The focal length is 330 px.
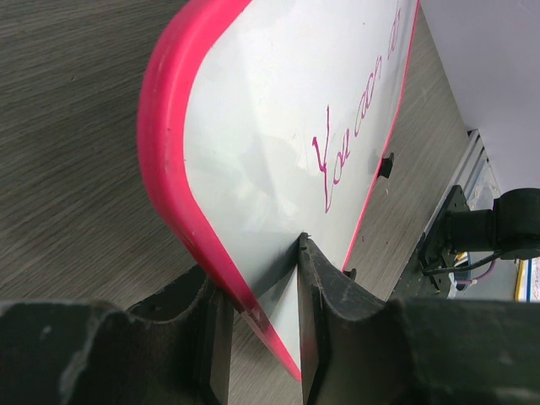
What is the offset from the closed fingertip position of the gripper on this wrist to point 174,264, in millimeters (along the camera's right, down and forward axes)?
(-64, 24, 80)

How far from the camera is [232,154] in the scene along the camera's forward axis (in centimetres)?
8.5

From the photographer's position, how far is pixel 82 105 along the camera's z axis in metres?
0.204

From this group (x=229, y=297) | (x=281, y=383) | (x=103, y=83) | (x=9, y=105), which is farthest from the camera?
(x=281, y=383)

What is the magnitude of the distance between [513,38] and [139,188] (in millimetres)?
680

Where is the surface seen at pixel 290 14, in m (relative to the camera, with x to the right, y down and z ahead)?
(0.006, -0.055, 0.096)

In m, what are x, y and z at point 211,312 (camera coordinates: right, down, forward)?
(-0.013, 0.025, 0.075)

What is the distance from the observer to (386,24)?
0.209 m

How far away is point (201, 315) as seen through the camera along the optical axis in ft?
0.213

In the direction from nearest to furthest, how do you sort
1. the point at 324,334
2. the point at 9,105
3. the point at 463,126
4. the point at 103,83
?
1. the point at 324,334
2. the point at 9,105
3. the point at 103,83
4. the point at 463,126

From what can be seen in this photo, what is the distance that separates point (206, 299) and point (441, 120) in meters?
0.625

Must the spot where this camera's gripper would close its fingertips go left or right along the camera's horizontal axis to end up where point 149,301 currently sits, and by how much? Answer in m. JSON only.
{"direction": "left", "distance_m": 0.025}

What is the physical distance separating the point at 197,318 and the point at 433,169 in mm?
554

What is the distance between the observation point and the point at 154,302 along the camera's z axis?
7.7 cm

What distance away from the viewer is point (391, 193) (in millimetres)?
437

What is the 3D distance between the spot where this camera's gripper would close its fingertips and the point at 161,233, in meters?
0.106

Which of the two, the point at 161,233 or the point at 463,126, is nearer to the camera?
the point at 161,233

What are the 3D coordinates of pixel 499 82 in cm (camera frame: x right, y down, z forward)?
(43.2, -23.1, 61.9)

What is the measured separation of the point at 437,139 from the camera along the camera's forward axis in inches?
22.09

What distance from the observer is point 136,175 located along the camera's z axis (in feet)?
0.722

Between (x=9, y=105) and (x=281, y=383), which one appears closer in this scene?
(x=9, y=105)

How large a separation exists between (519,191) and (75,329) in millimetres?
533

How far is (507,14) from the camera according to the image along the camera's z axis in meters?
0.560

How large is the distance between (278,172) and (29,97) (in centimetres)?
16.5

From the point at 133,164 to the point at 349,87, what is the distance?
145 millimetres

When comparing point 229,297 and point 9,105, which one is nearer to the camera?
point 229,297

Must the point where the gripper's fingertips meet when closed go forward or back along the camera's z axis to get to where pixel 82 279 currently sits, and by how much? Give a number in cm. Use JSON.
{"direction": "forward", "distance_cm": 4.3}
